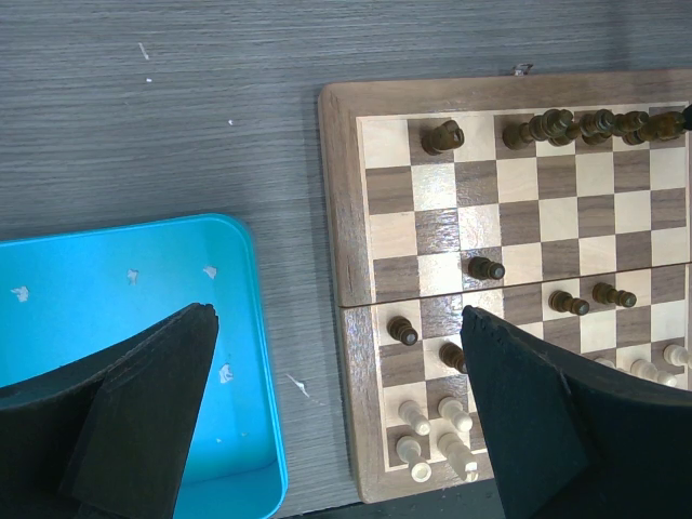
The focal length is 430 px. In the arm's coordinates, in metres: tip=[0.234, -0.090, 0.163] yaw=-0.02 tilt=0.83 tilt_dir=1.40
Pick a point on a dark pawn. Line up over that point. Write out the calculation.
Dark pawn: at (400, 329)
Spot straight below the gripper: (303, 275)
Error right in the image ~ 0.061 m
Error up in the image ~ -0.034 m
Image right, in the arm's axes = (cos(yaw), sin(yaw)) = (cos(-0.02), sin(-0.02)) = (1.000, -0.020)
Image up, in the arm's axes = (-sin(yaw), cos(yaw)) = (0.020, 1.000)
Move = error right * image right + error up * image up = 0.061 * (1.000, -0.020) + (-0.034) * (0.020, 1.000) = (0.060, -0.035) m
Goal = tip + move = (0.234, -0.090) + (0.060, -0.035) = (0.294, -0.125) m
Distance to move = sqrt(0.060**2 + (-0.035)**2) = 0.069 m
Lined up before the move (within 0.02 m)? 0.069 >= 0.02, so no
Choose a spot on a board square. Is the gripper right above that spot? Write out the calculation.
Board square: at (390, 188)
Spot straight below the gripper: (303, 275)
Error right in the image ~ 0.055 m
Error up in the image ~ 0.058 m
Image right, in the arm's axes = (cos(yaw), sin(yaw)) = (cos(-0.02), sin(-0.02)) = (1.000, -0.020)
Image up, in the arm's axes = (-sin(yaw), cos(yaw)) = (0.020, 1.000)
Move = error right * image right + error up * image up = 0.055 * (1.000, -0.020) + 0.058 * (0.020, 1.000) = (0.056, 0.057) m
Goal = tip + move = (0.234, -0.090) + (0.056, 0.057) = (0.290, -0.033) m
Distance to move = sqrt(0.056**2 + 0.057**2) = 0.080 m
Lined up (within 0.02 m)? 0.080 >= 0.02, so no
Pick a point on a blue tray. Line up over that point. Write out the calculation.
Blue tray: at (78, 292)
Spot straight below the gripper: (303, 275)
Error right in the image ~ -0.145 m
Error up in the image ~ -0.010 m
Image right, in the arm's axes = (cos(yaw), sin(yaw)) = (cos(-0.02), sin(-0.02)) = (1.000, -0.020)
Image up, in the arm's axes = (-sin(yaw), cos(yaw)) = (0.020, 1.000)
Move = error right * image right + error up * image up = -0.145 * (1.000, -0.020) + (-0.010) * (0.020, 1.000) = (-0.145, -0.007) m
Goal = tip + move = (0.234, -0.090) + (-0.145, -0.007) = (0.089, -0.097) m
Distance to move = sqrt((-0.145)**2 + (-0.007)**2) = 0.145 m
Lined up before the move (within 0.02 m)? 0.145 >= 0.02, so no
